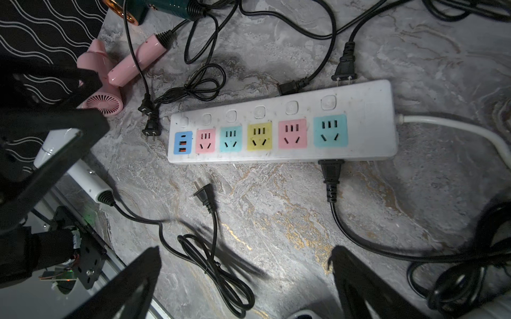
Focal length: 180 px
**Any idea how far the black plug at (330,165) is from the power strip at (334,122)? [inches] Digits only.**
1.8

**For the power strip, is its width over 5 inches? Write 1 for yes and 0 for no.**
0

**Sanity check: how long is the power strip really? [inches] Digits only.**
11.6

